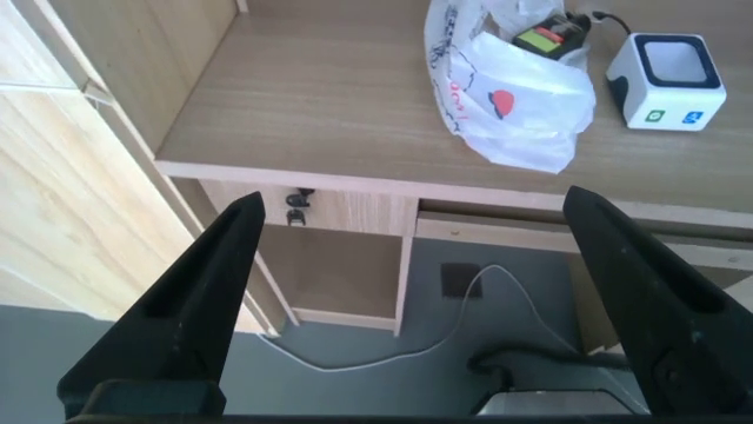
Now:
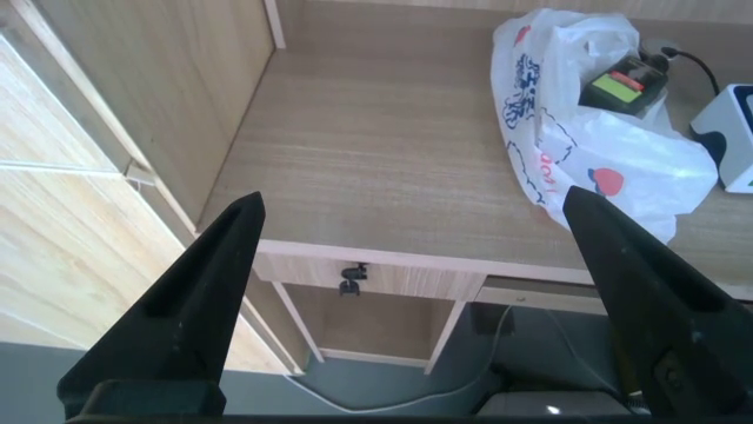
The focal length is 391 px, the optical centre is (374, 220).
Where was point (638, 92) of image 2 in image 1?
[557, 43]
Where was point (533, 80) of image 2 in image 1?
[452, 25]
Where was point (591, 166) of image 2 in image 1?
[490, 90]
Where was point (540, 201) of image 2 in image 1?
[457, 130]
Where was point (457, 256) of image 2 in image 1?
[383, 177]
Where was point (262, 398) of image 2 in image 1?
[240, 358]
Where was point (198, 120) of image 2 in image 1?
[156, 59]
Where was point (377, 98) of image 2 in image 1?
[327, 53]
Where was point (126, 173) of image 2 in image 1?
[84, 90]
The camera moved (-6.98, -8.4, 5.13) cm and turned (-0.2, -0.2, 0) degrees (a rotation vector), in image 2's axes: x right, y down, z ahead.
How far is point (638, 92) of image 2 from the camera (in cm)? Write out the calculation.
In image 1: (557, 43)
Lens distortion: small
Without the rotation = (557, 43) rotated by (0.2, 0.2, 0) degrees = (559, 41)
Parallax in x = 559 - 638 = -79 px
Pixels from centre = 559 - 374 = 185 px
Depth = (focal length * move right - pixels from centre * move ahead) / parallax = (391 * (-6.98) - 185 * 5.13) / (-79) = (-2729.18 - 949.05) / (-79) = -3678.23 / (-79) = 46.6 cm
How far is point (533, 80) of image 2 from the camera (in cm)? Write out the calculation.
In image 1: (452, 25)
Lens distortion: small
Without the rotation = (452, 25) rotated by (0.2, 0.2, 0) degrees = (454, 23)
Parallax in x = 454 - 533 = -79 px
Pixels from centre = 454 - 374 = 80 px
Depth = (focal length * move right - pixels from centre * move ahead) / parallax = (391 * (-6.98) - 80 * 5.13) / (-79) = (-2729.18 - 410.4) / (-79) = -3139.58 / (-79) = 39.7 cm
